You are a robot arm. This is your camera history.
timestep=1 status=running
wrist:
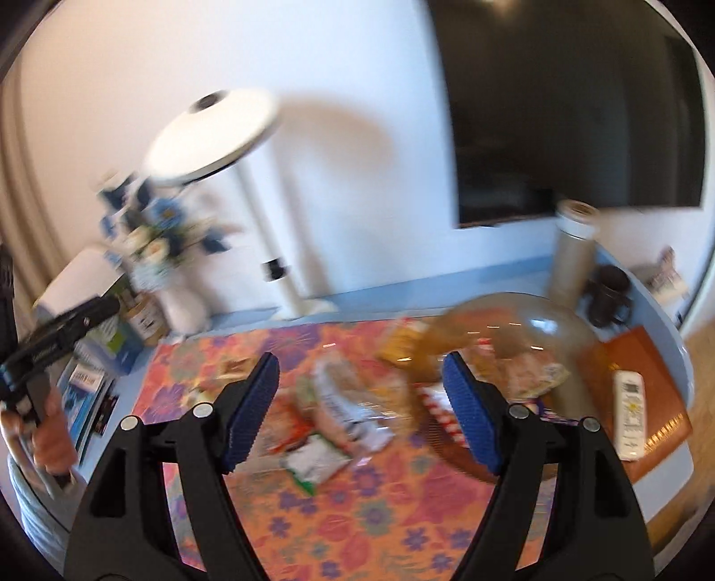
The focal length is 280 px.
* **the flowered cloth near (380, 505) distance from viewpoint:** 24.6 centimeters.
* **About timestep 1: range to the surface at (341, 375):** 33.6 centimeters.
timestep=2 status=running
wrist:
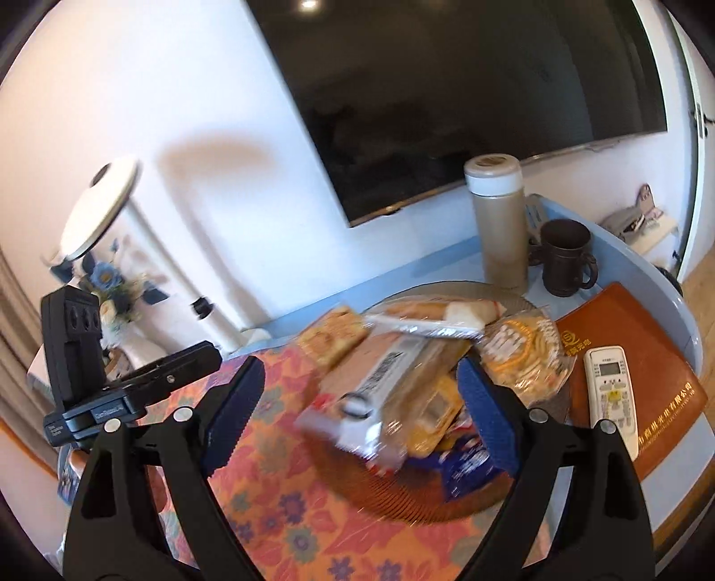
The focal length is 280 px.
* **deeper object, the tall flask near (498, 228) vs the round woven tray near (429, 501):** The tall flask.
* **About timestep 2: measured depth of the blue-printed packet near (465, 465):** 17.4 centimeters.
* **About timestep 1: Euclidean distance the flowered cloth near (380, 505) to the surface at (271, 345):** 32.2 centimeters.
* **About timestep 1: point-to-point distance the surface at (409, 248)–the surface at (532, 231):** 27.7 centimeters.
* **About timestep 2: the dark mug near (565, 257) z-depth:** 27.3 centimeters.
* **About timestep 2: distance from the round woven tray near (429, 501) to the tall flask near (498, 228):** 30.3 centimeters.
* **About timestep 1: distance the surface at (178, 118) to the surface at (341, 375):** 39.1 centimeters.
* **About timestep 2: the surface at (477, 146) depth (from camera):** 31.5 centimeters.
